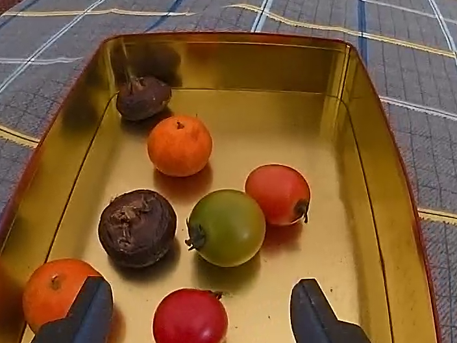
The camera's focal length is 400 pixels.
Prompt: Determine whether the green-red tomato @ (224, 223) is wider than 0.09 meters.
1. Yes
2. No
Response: 2.

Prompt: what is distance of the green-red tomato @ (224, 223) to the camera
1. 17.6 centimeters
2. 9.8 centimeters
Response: 1.

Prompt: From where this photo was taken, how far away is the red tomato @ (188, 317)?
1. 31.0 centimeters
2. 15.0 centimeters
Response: 2.

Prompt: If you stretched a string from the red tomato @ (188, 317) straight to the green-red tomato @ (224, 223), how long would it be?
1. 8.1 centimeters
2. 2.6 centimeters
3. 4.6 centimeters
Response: 3.

